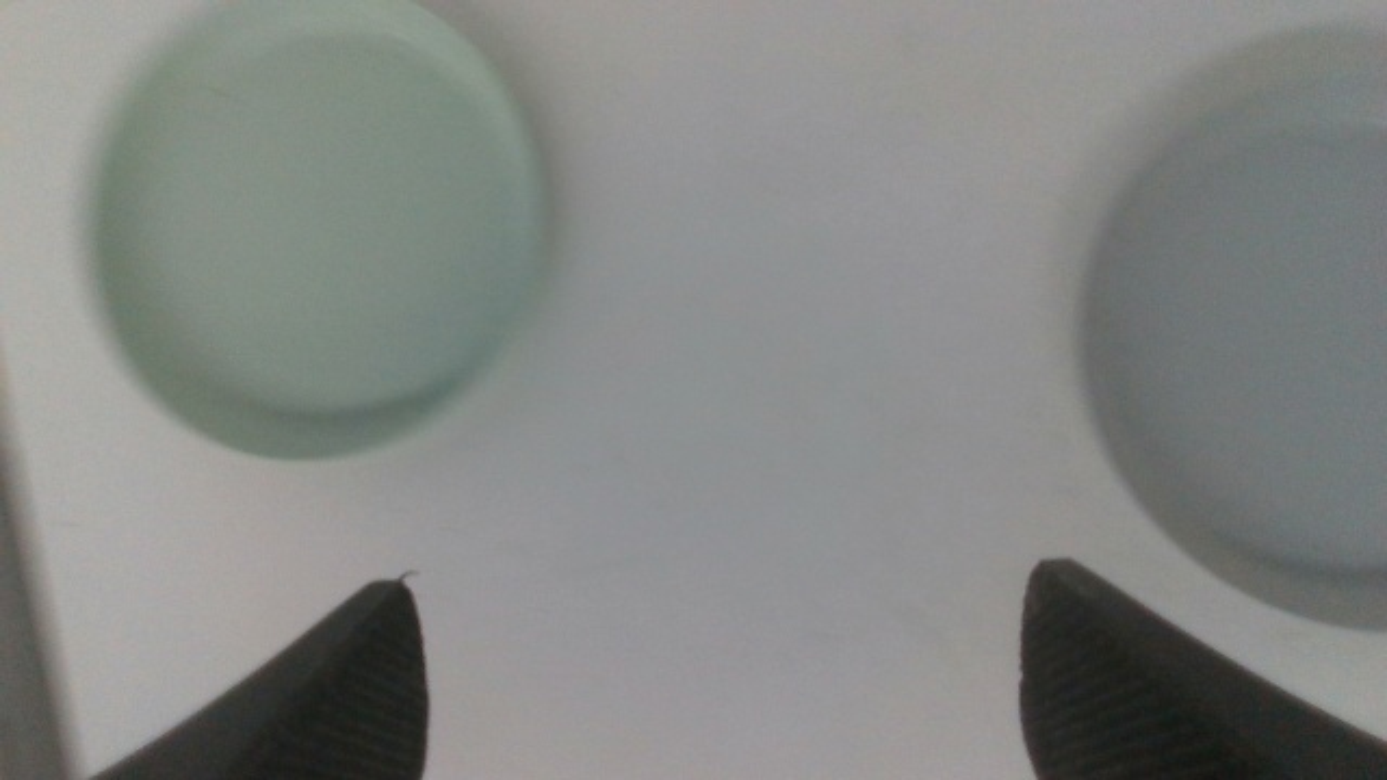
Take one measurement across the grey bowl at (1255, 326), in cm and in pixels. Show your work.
Physical size: about 19.0 cm
Edge pixels: (1232, 57), (1232, 583)
Size in the image = 583 - 57 = 526 px
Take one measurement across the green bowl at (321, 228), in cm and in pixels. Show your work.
Physical size: about 19.0 cm
Edge pixels: (94, 229), (547, 229)
Size in the image = 547 - 94 = 453 px
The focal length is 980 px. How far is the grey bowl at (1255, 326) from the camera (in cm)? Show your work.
Distance = focal length * physical size / size in the image = 980 * 19.0 / 526 = 35.4 cm
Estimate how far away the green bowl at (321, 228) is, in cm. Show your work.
Distance = focal length * physical size / size in the image = 980 * 19.0 / 453 = 41.1 cm
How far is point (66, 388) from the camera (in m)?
0.405
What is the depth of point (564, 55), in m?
0.391
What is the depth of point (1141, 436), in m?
0.349
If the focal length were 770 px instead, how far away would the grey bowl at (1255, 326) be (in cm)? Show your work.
Distance = focal length * physical size / size in the image = 770 * 19.0 / 526 = 27.8 cm
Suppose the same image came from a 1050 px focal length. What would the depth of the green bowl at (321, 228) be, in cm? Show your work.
Distance = focal length * physical size / size in the image = 1050 * 19.0 / 453 = 44.0 cm
